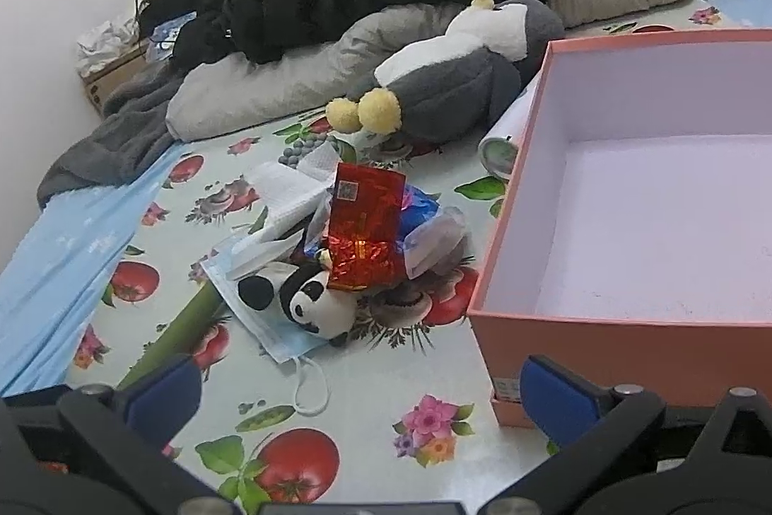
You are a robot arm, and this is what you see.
[request] Do you know how wide the red foil packet @ 366,258 is, in mm? Roughly is fine. Answer in JSON.
[reply] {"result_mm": 56}
[request] What's the span of the red foil packet @ 366,258 along its longest direction, in mm? Roughly is fine. Answer in JSON.
[reply] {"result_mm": 95}
[request] How far off is the small panda plush @ 326,312 from whoever took this picture, in mm? Roughly is fine. Answer in JSON.
[reply] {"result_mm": 418}
